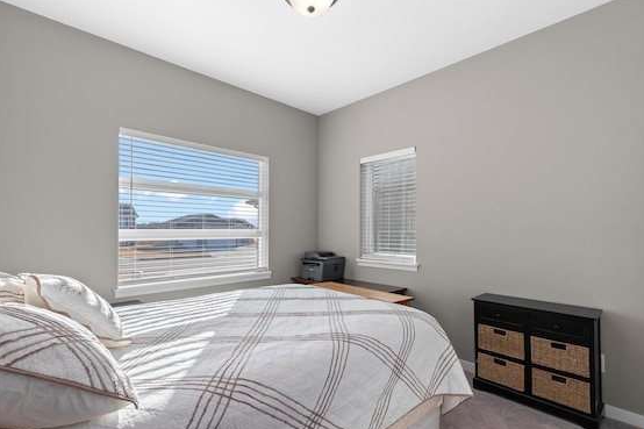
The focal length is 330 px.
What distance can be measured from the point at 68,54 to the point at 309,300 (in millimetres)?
2576

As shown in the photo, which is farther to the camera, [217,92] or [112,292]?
[217,92]

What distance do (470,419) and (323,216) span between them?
104 inches

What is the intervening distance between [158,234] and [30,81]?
1.41m

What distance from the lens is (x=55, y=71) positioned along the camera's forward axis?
2.41 metres

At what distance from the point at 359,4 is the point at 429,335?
214 cm

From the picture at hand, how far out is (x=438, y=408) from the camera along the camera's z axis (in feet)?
6.00

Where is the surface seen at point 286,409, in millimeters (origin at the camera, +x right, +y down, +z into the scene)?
(-117, 642, 1049)

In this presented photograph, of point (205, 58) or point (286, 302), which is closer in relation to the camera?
point (286, 302)

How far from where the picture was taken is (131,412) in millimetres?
865

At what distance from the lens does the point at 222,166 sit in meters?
3.44

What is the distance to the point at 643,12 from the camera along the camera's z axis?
7.10ft

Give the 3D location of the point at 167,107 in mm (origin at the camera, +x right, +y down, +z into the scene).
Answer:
(-1405, -970, 2983)

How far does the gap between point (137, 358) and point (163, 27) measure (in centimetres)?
239

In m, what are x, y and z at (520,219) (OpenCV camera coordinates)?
(1.55, 0.04, 2.61)

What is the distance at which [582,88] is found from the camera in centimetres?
237

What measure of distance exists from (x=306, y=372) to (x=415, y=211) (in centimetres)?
242

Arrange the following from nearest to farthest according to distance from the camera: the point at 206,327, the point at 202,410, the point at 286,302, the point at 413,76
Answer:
the point at 202,410 → the point at 206,327 → the point at 286,302 → the point at 413,76

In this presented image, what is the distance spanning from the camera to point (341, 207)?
13.1ft

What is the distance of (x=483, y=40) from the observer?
2.71 meters

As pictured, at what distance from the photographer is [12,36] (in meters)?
2.25

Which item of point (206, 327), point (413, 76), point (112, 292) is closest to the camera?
point (206, 327)

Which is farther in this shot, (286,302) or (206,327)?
(286,302)
